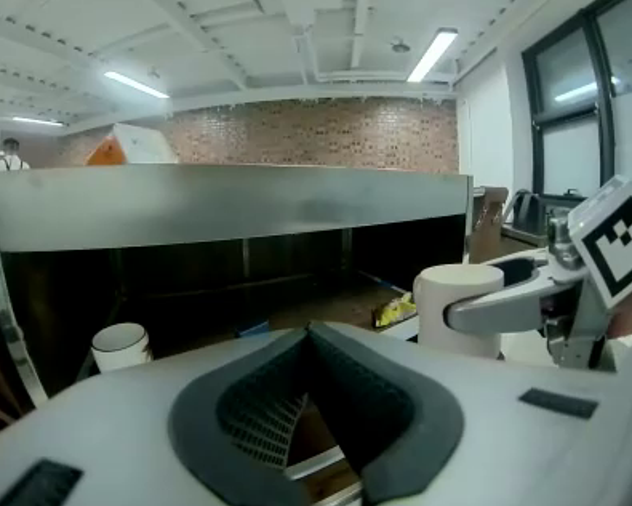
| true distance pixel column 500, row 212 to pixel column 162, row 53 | 380 cm. |
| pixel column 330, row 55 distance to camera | 251 cm. |
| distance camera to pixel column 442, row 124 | 332 cm. |
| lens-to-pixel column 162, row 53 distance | 211 cm. |
